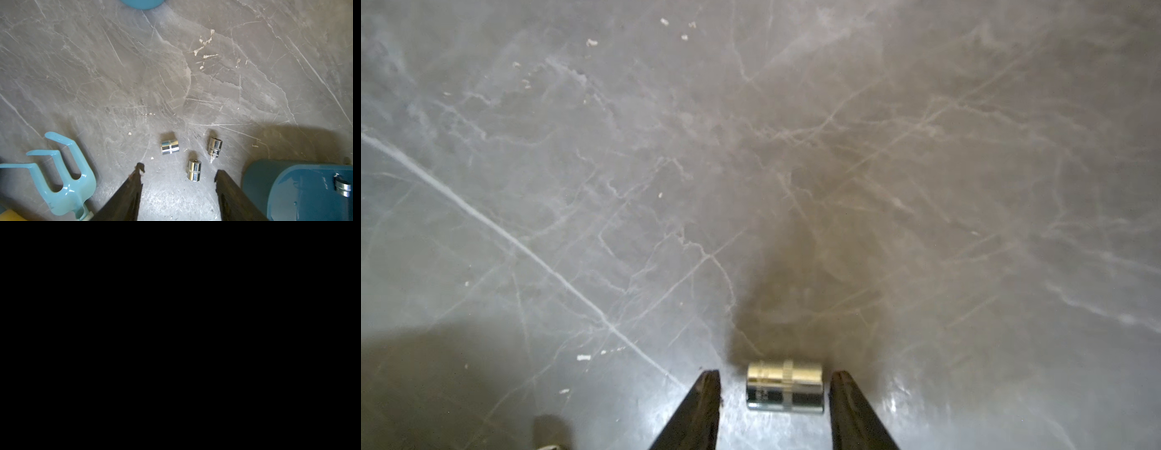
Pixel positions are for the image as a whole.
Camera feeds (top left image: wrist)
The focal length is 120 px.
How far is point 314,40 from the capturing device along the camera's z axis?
0.865ft

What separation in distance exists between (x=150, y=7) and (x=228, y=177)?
244 mm

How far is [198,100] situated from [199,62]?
0.207 feet

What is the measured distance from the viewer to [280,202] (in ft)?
0.706

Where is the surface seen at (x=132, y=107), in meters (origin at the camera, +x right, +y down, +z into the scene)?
(-0.069, 0.000, 0.193)

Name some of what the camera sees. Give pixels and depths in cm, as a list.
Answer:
- light-blue hand fork [66,199]: 16.4 cm

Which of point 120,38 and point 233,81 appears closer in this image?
point 120,38

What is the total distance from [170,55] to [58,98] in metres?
0.178

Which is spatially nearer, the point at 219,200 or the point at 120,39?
the point at 219,200

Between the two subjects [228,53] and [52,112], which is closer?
[52,112]

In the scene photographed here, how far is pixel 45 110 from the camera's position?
174 mm

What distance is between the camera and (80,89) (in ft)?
0.599

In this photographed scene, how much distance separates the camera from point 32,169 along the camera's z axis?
0.518ft

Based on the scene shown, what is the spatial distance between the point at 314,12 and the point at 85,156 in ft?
1.694

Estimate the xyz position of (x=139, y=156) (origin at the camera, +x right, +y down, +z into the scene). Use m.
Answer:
(-0.057, 0.070, 0.189)

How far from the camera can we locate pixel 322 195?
0.230 metres

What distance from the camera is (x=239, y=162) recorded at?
0.700ft

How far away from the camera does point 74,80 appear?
0.182 metres
